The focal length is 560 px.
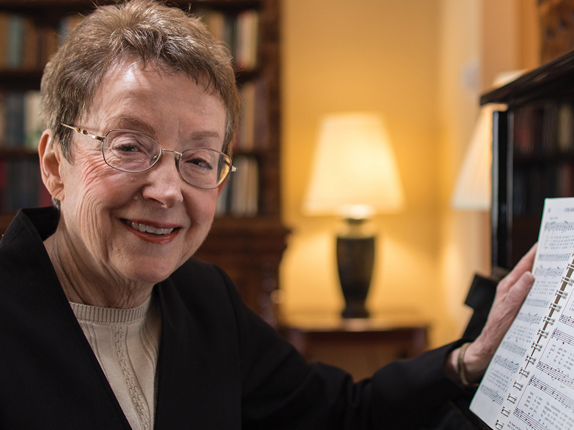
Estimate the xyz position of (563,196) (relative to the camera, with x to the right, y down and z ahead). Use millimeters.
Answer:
(473, -32, 922)

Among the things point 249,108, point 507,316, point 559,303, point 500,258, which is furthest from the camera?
point 249,108

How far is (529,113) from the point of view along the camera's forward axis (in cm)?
99

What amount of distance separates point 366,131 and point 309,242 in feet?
2.56

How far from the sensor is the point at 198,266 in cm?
116

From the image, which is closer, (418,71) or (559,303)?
(559,303)

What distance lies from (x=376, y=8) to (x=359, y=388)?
99.7 inches

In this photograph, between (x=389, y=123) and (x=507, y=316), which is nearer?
(x=507, y=316)

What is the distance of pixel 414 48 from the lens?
3.09 m

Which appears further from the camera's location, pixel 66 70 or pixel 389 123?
pixel 389 123

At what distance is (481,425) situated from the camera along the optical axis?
0.75m

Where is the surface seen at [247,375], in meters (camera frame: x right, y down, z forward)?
(-0.07, 0.31, 1.07)

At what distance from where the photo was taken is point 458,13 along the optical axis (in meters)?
2.71

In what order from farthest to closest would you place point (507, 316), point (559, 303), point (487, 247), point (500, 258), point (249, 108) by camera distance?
point (249, 108) → point (487, 247) → point (500, 258) → point (507, 316) → point (559, 303)

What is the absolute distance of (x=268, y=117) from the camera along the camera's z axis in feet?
8.99

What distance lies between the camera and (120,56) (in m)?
0.84

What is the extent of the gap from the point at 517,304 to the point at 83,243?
0.66m

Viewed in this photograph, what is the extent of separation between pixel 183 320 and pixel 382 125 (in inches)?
75.1

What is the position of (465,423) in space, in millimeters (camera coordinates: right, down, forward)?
(275, 321, 838)

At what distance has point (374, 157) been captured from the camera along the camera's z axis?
8.63ft

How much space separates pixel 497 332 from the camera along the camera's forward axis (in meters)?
0.83

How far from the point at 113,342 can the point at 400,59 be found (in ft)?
8.51

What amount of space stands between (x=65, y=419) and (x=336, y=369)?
1.78 feet
